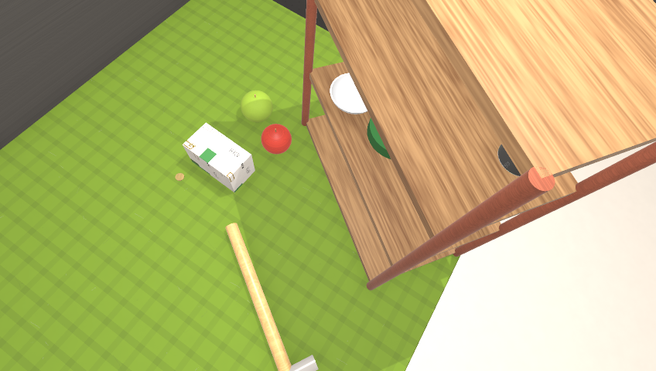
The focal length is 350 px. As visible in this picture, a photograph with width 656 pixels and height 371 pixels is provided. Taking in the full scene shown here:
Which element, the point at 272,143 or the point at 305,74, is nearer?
the point at 305,74

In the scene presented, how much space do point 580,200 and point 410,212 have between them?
1505 mm

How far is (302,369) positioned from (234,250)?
0.260 m

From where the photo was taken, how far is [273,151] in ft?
2.575

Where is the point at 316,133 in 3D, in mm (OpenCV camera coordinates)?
(-27, -127, 841)

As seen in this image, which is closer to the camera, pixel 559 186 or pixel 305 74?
pixel 559 186

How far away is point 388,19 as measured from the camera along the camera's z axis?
0.521 m

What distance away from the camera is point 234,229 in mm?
717

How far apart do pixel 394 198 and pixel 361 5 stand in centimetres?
31.3

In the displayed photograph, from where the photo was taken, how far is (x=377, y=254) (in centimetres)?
73.6

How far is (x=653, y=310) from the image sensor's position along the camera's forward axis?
147.1 centimetres

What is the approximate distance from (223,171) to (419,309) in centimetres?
49.3

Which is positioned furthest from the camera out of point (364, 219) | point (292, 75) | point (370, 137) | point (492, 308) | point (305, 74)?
point (492, 308)

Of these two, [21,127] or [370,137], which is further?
[21,127]

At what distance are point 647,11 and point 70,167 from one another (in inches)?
38.37

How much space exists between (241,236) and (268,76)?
438 millimetres

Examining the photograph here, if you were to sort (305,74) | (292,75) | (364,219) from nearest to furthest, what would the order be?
(305,74)
(364,219)
(292,75)

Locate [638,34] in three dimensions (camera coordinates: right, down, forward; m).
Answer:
(0.263, -0.128, 0.293)

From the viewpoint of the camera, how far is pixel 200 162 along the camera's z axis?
2.456ft

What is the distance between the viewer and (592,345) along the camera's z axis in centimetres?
139.0

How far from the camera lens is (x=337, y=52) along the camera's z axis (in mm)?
969

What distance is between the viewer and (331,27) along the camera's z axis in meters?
0.504

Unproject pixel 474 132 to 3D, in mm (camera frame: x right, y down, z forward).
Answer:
(192, -69, 453)
